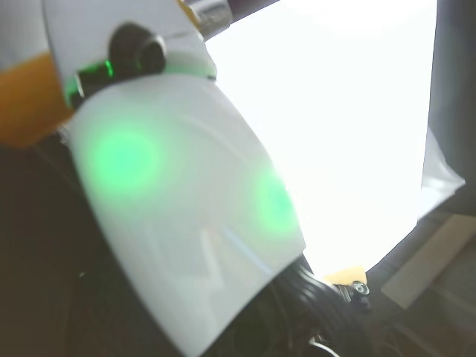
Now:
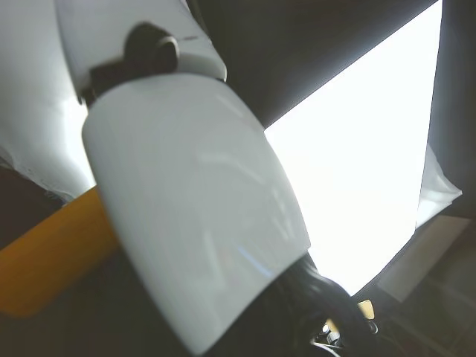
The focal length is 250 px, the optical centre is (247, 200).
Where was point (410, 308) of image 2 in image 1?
[414, 315]
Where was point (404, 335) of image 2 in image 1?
[408, 343]
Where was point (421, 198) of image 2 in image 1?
[422, 186]
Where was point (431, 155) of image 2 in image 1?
[432, 140]
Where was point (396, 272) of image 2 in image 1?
[401, 278]
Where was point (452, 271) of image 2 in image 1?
[459, 279]
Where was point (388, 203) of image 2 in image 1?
[388, 186]
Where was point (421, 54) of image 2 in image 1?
[420, 26]
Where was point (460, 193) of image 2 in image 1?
[463, 182]
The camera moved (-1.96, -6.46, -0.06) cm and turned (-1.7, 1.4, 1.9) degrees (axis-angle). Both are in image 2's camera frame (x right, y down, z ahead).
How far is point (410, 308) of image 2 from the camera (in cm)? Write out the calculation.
In image 1: (414, 315)
Lens distortion: too large to triangulate
Estimated depth: about 191.3 cm
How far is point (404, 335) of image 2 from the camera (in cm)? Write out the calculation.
In image 1: (408, 343)
Lens distortion: too large to triangulate
Estimated depth: about 187.8 cm
